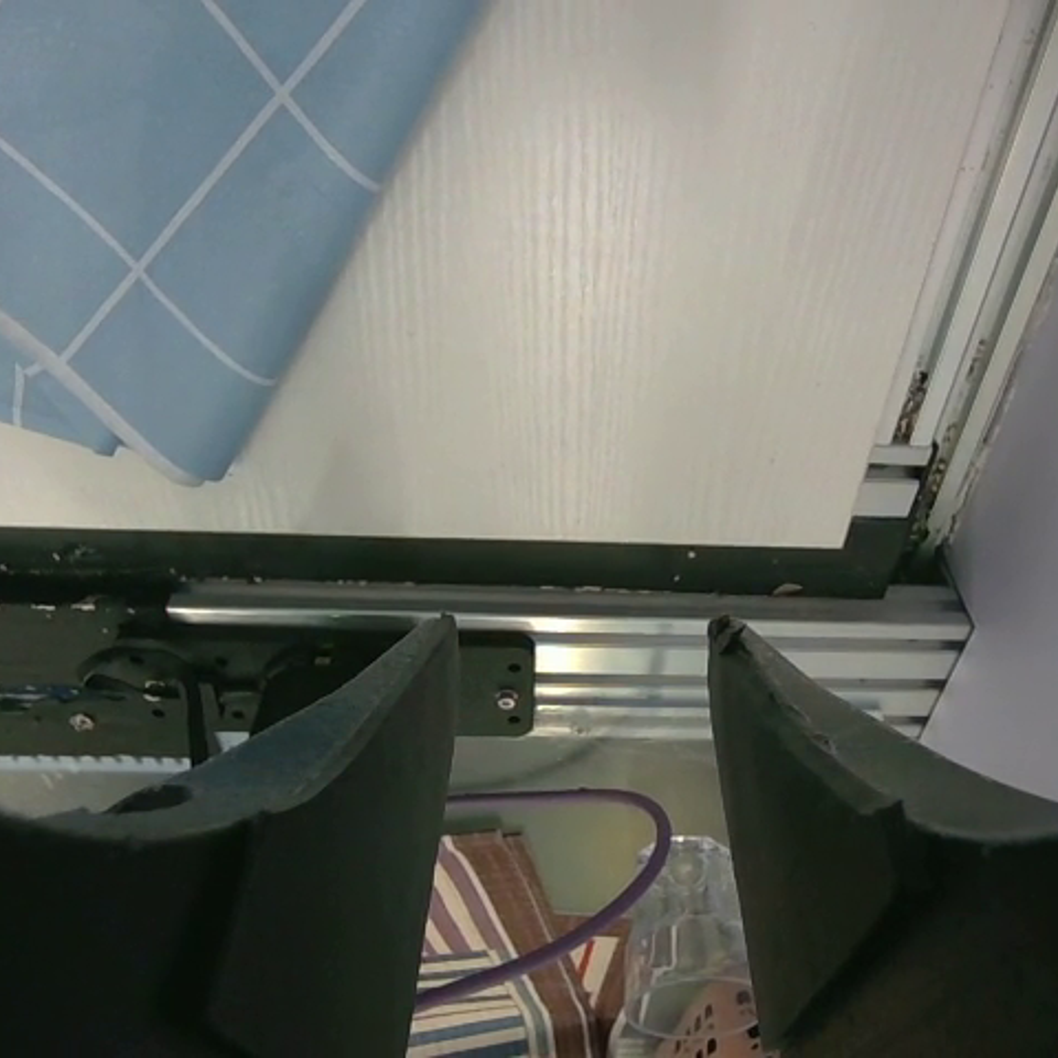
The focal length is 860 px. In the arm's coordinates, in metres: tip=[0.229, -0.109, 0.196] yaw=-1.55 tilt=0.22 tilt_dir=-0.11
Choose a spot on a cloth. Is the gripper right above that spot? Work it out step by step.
Cloth: pixel (135, 186)
Spot straight below the gripper: (569, 244)
Gap right in the image: about -0.141 m
Gap up in the image: about 0.022 m
Image right, in the arm's axes = (cos(yaw), sin(yaw)) = (cos(-1.55), sin(-1.55)) = (0.021, -1.000)
Image up, in the arm's axes = (-sin(yaw), cos(yaw)) = (1.000, 0.021)
Move = gap right * image right + gap up * image up = -0.141 * (0.021, -1.000) + 0.022 * (1.000, 0.021) = (0.019, 0.141) m
Target = tip + move = (0.229, -0.109) + (0.019, 0.141) = (0.248, 0.032) m
Length of the move = sqrt(0.019^2 + 0.141^2) = 0.142 m
Lined up (within 0.02 m)? 0.142 >= 0.02, so no
